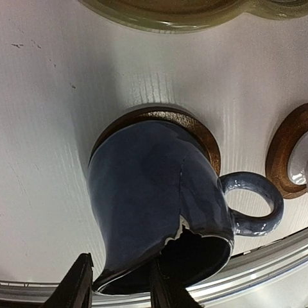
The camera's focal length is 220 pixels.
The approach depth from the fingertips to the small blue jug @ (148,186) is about 3.0cm.
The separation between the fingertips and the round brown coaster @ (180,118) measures 10.8cm.
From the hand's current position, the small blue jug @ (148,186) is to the right.
